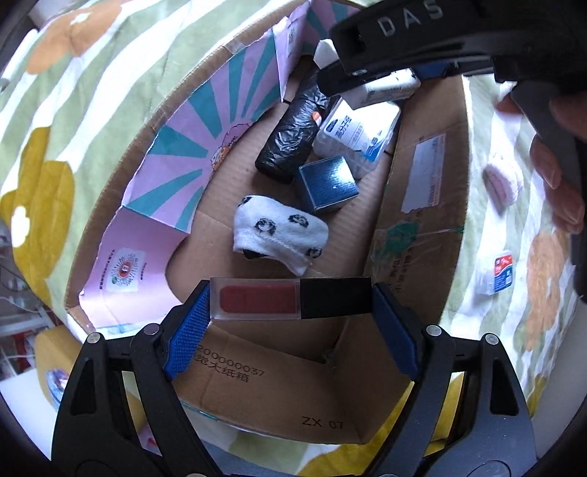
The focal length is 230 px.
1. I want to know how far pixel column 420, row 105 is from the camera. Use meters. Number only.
0.18
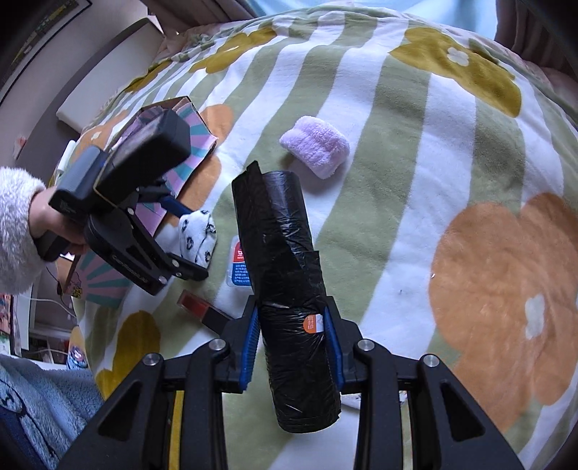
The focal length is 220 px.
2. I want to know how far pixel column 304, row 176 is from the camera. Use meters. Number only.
0.25
